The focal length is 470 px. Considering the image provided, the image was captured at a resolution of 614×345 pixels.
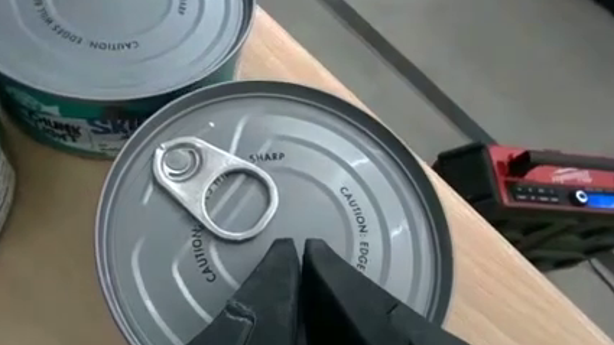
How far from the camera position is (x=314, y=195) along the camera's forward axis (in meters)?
0.122

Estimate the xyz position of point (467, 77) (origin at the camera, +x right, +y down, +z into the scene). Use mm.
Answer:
(532, -319, 1645)

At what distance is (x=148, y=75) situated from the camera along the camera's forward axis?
12.0cm

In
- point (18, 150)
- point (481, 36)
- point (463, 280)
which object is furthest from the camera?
point (481, 36)

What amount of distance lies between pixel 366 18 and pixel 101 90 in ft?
5.406

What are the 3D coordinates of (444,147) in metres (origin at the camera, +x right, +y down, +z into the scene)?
(0.412, -0.074, 1.479)

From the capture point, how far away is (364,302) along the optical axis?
0.248 ft

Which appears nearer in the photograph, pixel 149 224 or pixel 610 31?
pixel 149 224

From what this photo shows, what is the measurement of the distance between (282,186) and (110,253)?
4.5 centimetres

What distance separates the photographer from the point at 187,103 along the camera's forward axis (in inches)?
4.85

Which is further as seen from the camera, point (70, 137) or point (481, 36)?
point (481, 36)

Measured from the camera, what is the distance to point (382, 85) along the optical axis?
153.3 centimetres

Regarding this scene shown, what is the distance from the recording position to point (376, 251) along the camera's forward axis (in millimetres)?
119

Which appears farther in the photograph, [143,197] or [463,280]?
[463,280]

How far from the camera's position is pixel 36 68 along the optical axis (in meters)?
0.112

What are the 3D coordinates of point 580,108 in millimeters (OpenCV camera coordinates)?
(938, -218, 1723)

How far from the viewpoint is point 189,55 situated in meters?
0.127

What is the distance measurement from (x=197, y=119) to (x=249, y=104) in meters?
0.015

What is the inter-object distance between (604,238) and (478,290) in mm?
1194

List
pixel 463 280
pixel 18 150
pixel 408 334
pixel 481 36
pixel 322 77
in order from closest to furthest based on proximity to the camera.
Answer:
pixel 408 334, pixel 18 150, pixel 463 280, pixel 322 77, pixel 481 36

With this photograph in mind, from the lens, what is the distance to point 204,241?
0.113m

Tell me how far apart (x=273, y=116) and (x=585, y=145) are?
1783 millimetres

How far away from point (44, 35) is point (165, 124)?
39 mm
